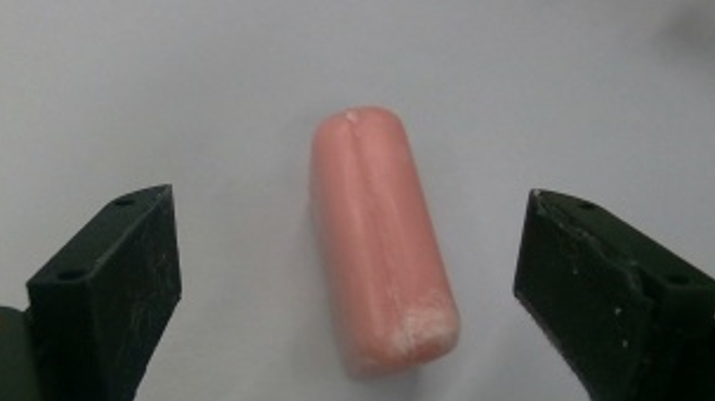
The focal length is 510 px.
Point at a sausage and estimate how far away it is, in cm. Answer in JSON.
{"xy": [383, 241], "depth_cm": 14.0}
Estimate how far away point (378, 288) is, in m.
0.136
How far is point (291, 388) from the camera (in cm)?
17.8
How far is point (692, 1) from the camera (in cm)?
24.4
